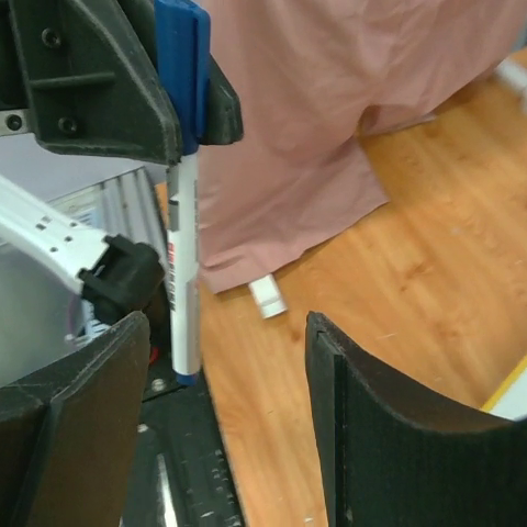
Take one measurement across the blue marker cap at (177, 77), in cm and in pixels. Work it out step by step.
True size ≈ 1.3 cm
Edge pixels: (159, 77), (208, 77)
Apparent size = 208 - 159 = 49 px
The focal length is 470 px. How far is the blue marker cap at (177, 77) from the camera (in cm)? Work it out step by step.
Distance = focal length * true size / apparent size = 470 * 1.3 / 49 = 12.5 cm
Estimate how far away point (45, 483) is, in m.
0.071
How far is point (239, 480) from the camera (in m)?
0.479
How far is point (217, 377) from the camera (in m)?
0.551
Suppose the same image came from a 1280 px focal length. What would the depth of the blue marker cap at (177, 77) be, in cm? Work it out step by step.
Distance = focal length * true size / apparent size = 1280 * 1.3 / 49 = 34.0 cm
